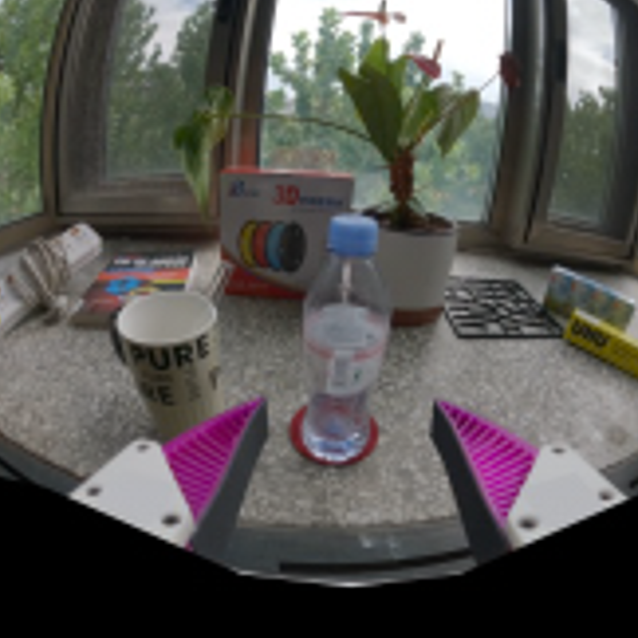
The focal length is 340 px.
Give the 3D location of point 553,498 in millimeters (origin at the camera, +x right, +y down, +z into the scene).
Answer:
(61, 52, 67)

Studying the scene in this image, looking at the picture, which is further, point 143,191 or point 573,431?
point 143,191

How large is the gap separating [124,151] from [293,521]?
2.997 ft

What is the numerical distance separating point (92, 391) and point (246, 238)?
0.334 meters

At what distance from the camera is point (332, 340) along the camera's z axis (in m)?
0.231

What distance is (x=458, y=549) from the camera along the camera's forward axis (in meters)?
0.217

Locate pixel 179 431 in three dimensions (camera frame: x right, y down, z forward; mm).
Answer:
(-130, 106, 288)

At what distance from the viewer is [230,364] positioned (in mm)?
427

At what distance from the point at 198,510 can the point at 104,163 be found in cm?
98.2

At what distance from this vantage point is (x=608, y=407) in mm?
338

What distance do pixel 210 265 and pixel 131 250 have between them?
229 mm

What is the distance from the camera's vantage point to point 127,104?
660 millimetres

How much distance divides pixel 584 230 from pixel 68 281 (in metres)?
1.336

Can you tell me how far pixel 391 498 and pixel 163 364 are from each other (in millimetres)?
220

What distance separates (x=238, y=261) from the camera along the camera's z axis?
555 millimetres

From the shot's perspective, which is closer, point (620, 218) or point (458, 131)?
point (458, 131)

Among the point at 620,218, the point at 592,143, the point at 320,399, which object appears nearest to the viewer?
the point at 320,399

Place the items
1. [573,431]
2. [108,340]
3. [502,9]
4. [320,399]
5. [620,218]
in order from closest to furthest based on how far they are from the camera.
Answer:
[320,399] < [573,431] < [108,340] < [502,9] < [620,218]

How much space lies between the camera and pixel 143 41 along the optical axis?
56.9 cm

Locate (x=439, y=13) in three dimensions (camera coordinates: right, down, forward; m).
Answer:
(0.287, -0.759, 0.564)

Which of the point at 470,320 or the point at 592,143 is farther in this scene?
the point at 592,143

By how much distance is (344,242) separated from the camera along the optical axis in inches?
8.29

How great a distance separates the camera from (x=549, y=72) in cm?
53.5
